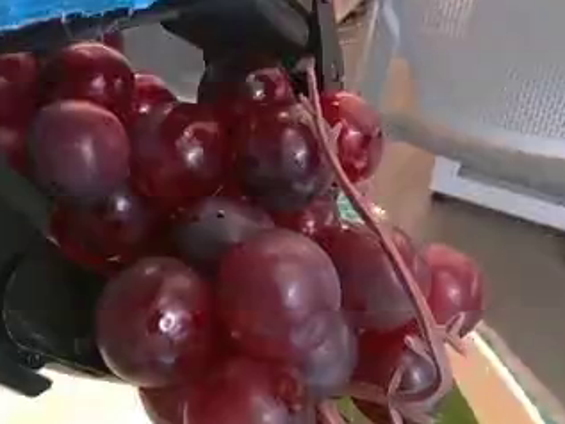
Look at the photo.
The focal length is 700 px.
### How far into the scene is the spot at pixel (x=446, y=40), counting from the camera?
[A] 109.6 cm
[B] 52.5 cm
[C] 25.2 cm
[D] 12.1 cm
[A] 109.6 cm

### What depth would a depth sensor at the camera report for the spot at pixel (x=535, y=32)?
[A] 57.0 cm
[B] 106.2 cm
[B] 106.2 cm

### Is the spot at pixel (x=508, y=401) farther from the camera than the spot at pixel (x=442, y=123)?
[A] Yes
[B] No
[B] No

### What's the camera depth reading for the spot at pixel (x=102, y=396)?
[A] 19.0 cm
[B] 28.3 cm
[B] 28.3 cm

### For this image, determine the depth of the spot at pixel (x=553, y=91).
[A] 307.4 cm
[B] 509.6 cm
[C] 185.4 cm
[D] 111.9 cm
[D] 111.9 cm

